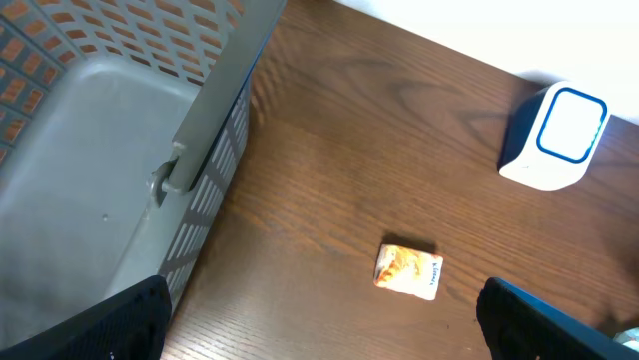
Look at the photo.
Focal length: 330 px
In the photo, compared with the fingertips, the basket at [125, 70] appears higher.
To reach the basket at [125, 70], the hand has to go left.
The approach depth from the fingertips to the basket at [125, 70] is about 14.0 in.
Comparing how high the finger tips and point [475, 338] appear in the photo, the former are higher.
